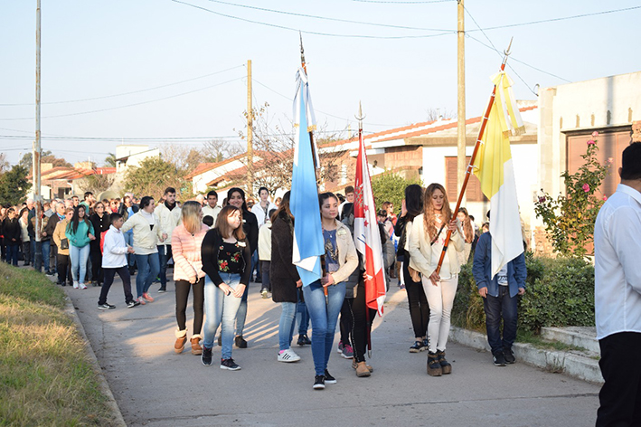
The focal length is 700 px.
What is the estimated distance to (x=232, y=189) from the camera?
9.98m

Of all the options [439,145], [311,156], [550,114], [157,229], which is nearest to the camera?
[311,156]

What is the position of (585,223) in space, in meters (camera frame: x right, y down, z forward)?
(4.32, 0.17, 11.39)

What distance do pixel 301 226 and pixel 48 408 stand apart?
10.0ft

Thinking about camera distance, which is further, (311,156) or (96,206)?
(96,206)

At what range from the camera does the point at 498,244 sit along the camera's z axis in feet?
24.8

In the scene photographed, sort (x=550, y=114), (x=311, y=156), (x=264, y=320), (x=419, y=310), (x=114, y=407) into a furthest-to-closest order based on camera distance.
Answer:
(x=550, y=114) > (x=264, y=320) > (x=419, y=310) > (x=311, y=156) > (x=114, y=407)

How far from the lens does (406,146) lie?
25.8 metres

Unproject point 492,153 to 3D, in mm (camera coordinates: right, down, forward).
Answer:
(1875, -656, 7617)

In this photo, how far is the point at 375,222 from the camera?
783 cm

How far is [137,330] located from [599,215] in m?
7.99

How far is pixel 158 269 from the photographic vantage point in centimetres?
1402

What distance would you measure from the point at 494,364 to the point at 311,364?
2120 millimetres

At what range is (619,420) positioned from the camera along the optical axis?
165 inches

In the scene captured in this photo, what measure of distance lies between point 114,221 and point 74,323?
12.2 feet

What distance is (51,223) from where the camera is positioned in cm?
1856

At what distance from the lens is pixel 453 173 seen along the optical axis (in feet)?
80.5

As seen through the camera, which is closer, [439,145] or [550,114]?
[550,114]

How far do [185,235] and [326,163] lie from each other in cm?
2149

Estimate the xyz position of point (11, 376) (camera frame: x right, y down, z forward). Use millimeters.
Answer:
(-2641, 1394, 5961)

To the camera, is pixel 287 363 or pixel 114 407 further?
pixel 287 363

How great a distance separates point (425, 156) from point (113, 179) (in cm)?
5772

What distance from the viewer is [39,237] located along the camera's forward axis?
19.7 metres
